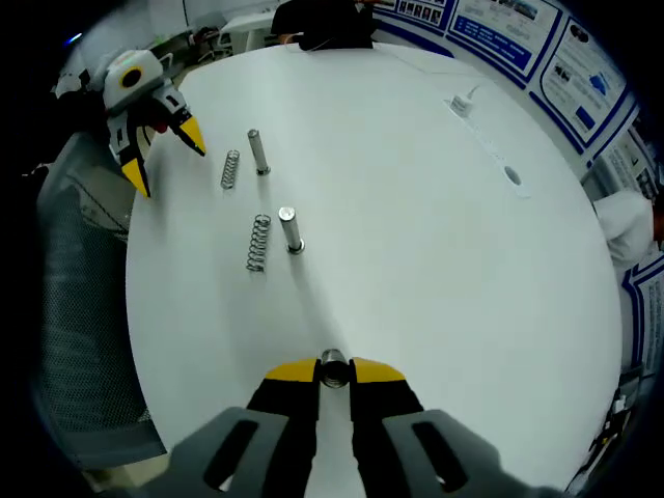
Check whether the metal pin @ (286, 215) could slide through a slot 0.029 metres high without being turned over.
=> No.
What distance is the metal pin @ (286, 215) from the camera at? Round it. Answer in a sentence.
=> The distance from the camera to the metal pin @ (286, 215) is 0.14 metres.
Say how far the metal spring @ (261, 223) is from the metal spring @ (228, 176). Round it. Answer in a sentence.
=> From the metal spring @ (261, 223) to the metal spring @ (228, 176) it is 0.08 metres.
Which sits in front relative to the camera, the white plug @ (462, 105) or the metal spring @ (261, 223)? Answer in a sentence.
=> Between the white plug @ (462, 105) and the metal spring @ (261, 223), the one closer to the camera is the metal spring.
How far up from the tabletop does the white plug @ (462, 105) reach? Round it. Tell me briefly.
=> The white plug @ (462, 105) stands 0.04 metres high.
